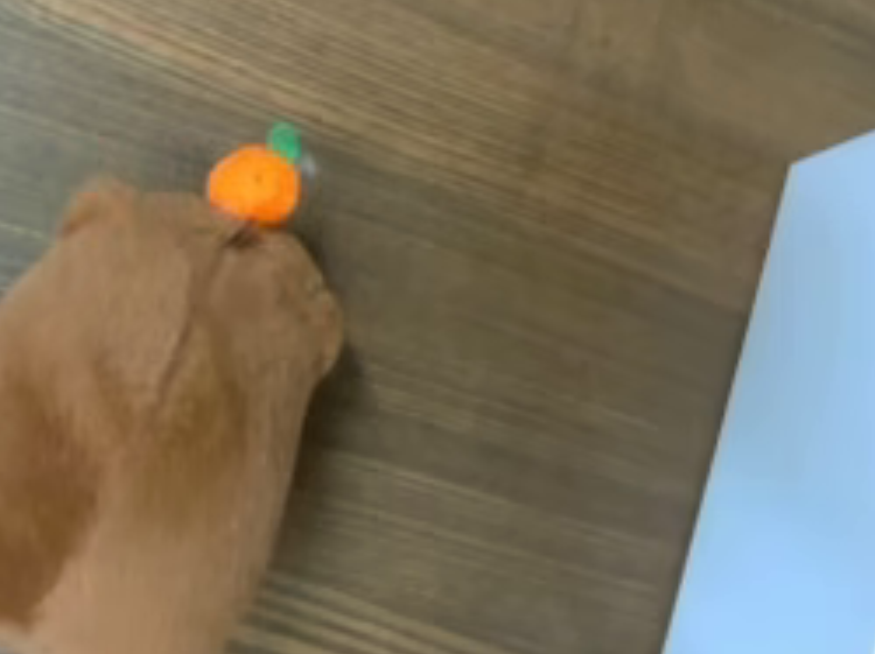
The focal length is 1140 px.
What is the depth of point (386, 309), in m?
0.329
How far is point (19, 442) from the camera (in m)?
0.219
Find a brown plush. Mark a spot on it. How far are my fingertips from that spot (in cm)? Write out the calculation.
Where the fingertips would meet: pixel (426, 610), depth ≈ 9.5 cm
Brown plush: pixel (78, 487), depth ≈ 21.9 cm
Forward = object depth − fingertip depth = 21.9 − 9.5 = 12.4 cm
Right of the fingertips ≈ -6.8 cm
Down from the fingertips ≈ 2.0 cm
Straight-line distance = √(forward² + right² + down²) = √(12.4² + (-6.8)² + 2.0²) = 14.3 cm
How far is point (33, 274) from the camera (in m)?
0.246
